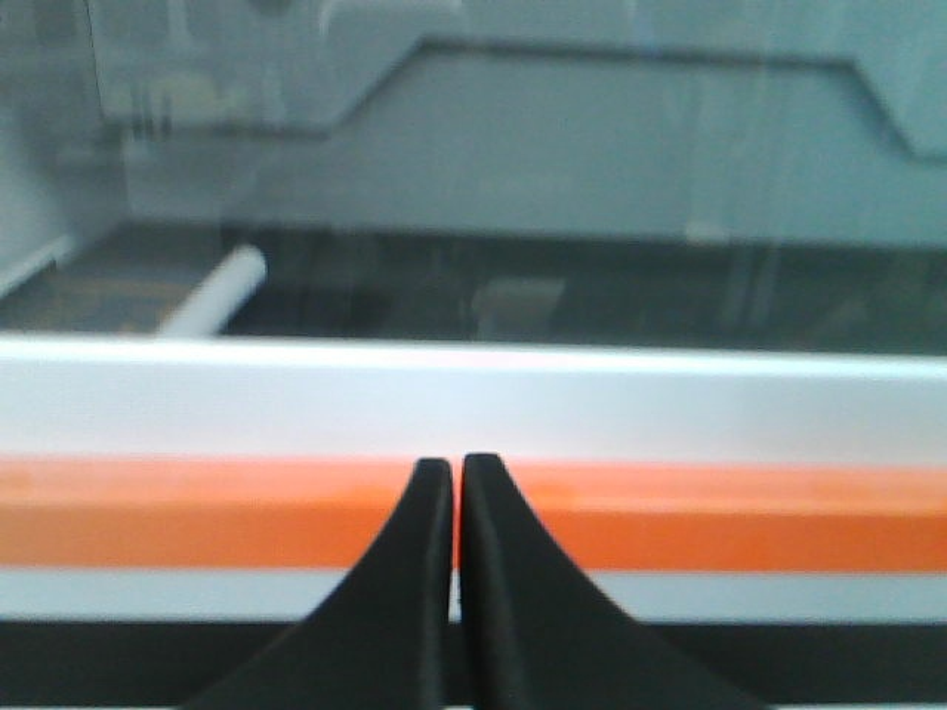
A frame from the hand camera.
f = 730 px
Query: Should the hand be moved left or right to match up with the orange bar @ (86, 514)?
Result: I'm going with left.
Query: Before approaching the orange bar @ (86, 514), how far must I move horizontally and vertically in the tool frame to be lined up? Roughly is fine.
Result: Move 0.10m to the left and 0.05m down.
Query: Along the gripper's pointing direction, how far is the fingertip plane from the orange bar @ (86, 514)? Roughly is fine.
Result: Around 0.07m to go.
